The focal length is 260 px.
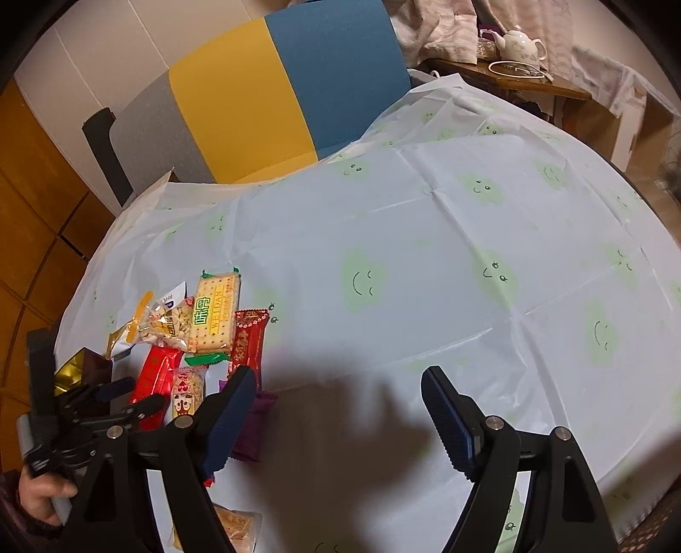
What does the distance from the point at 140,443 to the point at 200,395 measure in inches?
6.42

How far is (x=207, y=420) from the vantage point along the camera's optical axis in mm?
72

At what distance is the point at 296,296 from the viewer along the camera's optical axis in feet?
0.811

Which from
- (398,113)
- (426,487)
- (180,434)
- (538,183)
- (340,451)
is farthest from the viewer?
(398,113)

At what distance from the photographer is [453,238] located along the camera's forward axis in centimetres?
23.2

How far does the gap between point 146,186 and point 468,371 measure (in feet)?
3.770

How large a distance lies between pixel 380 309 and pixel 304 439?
4.82 inches

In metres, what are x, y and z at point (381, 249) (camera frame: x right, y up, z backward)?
(0.042, 0.045, -0.248)

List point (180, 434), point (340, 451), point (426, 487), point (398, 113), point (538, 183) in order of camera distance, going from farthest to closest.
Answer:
point (398, 113) > point (538, 183) > point (340, 451) > point (426, 487) > point (180, 434)

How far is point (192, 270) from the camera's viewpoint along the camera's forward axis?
31.2cm

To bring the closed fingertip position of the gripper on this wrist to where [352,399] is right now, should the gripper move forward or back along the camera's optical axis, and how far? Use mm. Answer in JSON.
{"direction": "forward", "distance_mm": 56}

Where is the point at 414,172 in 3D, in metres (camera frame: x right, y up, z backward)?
(0.098, 0.158, -0.297)

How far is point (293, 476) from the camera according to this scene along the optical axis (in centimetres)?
16.2

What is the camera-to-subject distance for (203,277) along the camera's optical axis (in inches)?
10.45

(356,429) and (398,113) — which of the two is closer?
(356,429)

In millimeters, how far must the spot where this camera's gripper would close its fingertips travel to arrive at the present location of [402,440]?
84

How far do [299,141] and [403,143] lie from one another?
1.283ft

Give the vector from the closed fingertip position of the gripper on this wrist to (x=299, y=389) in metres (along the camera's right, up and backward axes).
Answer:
(-0.032, -0.038, -0.070)

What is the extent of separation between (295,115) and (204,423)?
0.871 metres

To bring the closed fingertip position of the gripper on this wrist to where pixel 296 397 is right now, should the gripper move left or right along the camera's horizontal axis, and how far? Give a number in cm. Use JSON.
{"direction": "left", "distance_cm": 3.4}

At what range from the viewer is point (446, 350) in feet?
0.604

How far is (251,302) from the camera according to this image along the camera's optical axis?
0.257 m

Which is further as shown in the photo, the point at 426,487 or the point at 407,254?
the point at 407,254

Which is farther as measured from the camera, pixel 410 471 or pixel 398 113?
pixel 398 113

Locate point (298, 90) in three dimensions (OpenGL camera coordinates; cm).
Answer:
(-12.2, 63.7, -61.7)

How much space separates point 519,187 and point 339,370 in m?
0.295

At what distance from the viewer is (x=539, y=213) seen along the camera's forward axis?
0.712 feet
